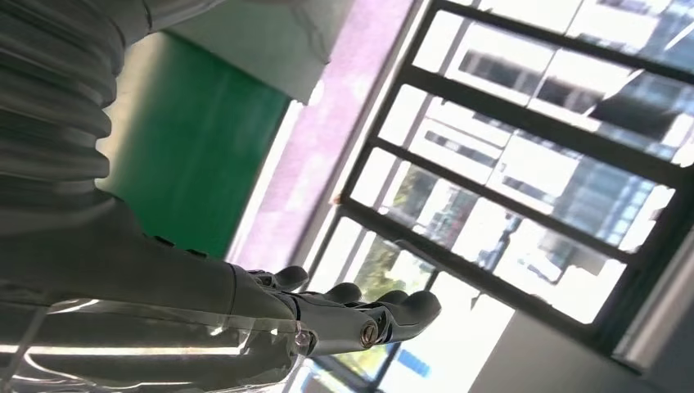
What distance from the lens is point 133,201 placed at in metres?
0.519

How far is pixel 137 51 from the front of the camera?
16.28 inches
